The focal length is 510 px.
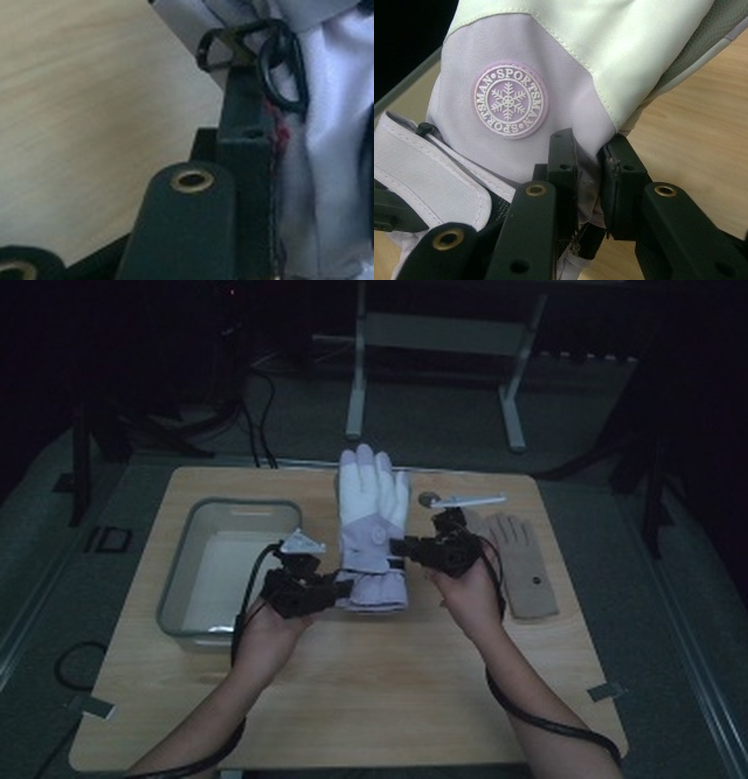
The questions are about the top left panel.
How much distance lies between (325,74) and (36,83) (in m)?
0.20

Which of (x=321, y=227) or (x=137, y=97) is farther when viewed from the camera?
(x=137, y=97)

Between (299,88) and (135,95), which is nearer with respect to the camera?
(299,88)

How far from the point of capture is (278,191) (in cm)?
9.1

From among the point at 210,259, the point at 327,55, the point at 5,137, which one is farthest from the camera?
the point at 5,137

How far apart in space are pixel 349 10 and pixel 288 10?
1.1 cm

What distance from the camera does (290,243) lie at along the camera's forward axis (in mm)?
94

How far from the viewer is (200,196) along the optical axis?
2.77 inches

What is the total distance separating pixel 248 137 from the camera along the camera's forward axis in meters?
0.08

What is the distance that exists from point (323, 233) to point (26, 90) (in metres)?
0.20

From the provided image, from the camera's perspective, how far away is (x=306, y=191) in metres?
0.09

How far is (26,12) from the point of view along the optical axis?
0.28 meters

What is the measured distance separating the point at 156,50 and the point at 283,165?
0.20m

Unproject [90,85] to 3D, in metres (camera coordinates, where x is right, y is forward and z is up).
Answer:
(-0.046, 0.261, 0.027)

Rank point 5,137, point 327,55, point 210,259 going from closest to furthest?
point 210,259 → point 327,55 → point 5,137

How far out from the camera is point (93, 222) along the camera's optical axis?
0.766ft

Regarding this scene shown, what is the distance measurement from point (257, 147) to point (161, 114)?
0.604 feet

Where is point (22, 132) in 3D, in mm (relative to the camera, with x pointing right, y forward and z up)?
(-73, 248, 4)

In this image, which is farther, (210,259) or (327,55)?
(327,55)

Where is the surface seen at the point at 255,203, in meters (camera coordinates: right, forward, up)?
(0.011, 0.079, -0.010)

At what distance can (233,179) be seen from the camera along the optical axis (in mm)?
74

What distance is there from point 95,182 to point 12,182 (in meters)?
0.03

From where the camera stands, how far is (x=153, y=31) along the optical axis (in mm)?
279
